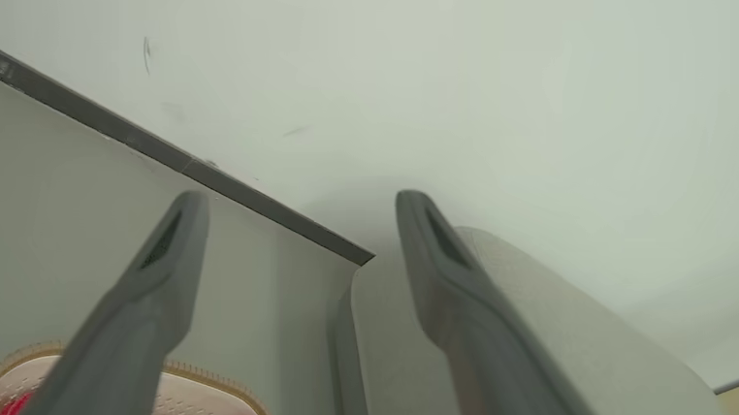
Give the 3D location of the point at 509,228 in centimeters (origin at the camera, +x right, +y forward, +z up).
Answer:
(29.5, 106.6, -4.2)

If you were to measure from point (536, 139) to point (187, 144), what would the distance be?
0.626 m

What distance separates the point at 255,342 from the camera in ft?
2.472

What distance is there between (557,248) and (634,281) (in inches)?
11.46

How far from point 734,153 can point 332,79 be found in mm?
807

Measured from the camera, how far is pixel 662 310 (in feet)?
4.653

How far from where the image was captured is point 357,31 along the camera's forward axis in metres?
0.683

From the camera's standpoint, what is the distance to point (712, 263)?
127.2 centimetres

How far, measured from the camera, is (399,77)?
0.753 meters

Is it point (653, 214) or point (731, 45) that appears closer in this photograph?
point (731, 45)

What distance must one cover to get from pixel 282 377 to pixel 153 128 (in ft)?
1.485

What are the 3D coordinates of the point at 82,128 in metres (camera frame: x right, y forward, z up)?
(-0.464, 0.713, 0.124)

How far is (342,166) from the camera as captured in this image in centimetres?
88.1

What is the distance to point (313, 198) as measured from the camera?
0.935m

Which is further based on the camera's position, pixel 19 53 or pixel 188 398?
pixel 19 53

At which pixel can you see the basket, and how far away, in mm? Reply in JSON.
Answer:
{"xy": [207, 408], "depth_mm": 492}

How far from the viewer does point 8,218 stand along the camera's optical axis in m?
0.556

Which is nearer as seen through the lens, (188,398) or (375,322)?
(188,398)
